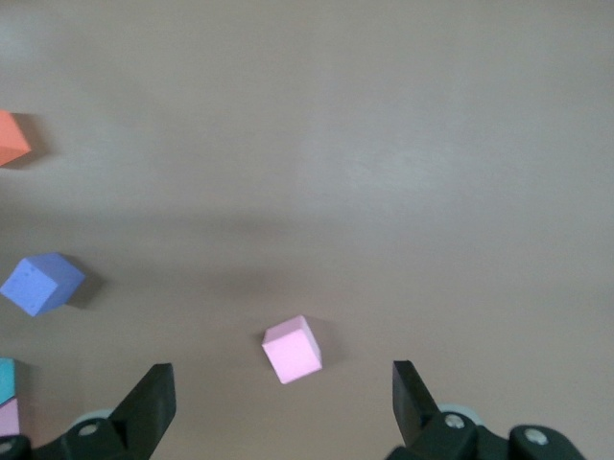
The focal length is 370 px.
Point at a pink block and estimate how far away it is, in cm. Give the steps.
Pixel: (291, 347)
Endpoints: (281, 324), (303, 376)
Apparent span = √((303 − 281)² + (376 − 324)²) = 56 px
True span ≈ 7.9 cm
Depth = focal length × true span ÷ apparent span = 370 × 7.9 ÷ 56 = 52.2 cm
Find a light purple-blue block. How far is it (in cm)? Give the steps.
Pixel: (43, 280)
Endpoints: (18, 264), (66, 301)
Apparent span = √((66 − 18)² + (301 − 264)²) = 61 px
True span ≈ 8.6 cm
Depth = focal length × true span ÷ apparent span = 370 × 8.6 ÷ 61 = 52.2 cm
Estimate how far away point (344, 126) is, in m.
0.532
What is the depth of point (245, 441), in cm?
58.3
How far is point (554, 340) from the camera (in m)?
0.553
